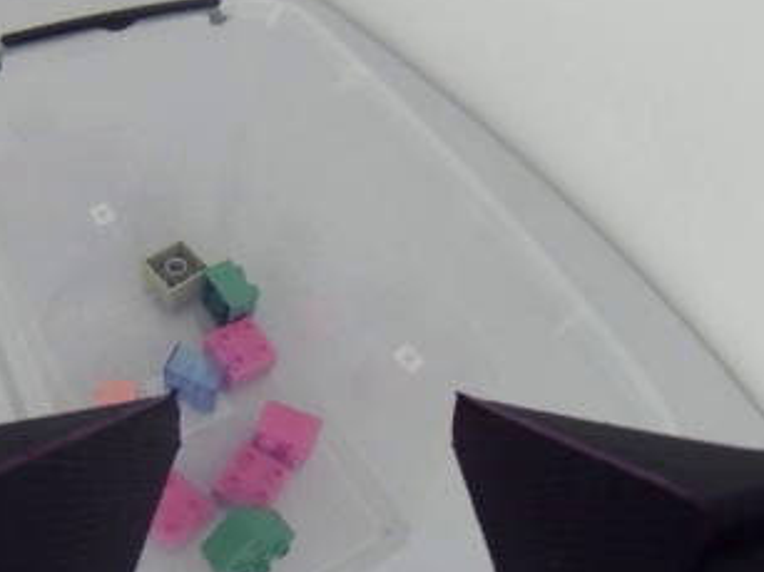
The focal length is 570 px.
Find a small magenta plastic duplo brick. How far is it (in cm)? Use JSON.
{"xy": [287, 426], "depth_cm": 28.4}
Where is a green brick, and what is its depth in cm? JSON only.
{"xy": [250, 540], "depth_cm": 22.6}
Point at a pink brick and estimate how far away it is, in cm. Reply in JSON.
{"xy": [237, 344], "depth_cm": 31.9}
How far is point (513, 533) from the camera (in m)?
0.083
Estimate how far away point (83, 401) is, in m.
0.296
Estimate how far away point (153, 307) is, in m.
0.344
